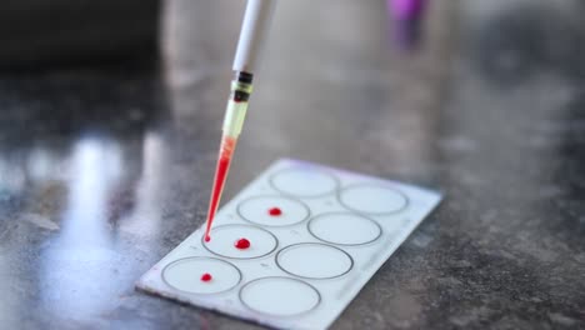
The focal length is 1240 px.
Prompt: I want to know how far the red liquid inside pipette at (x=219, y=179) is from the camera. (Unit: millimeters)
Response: The depth is 340 mm.

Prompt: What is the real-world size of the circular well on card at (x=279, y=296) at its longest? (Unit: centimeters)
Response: Roughly 2.1 cm.

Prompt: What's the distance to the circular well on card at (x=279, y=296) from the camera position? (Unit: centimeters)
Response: 32.3 cm or so.

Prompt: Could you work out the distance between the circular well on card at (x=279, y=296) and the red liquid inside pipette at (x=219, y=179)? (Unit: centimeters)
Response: Somewhere around 3.9 cm.

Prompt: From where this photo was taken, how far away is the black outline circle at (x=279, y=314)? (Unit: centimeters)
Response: 31.5 cm, roughly.

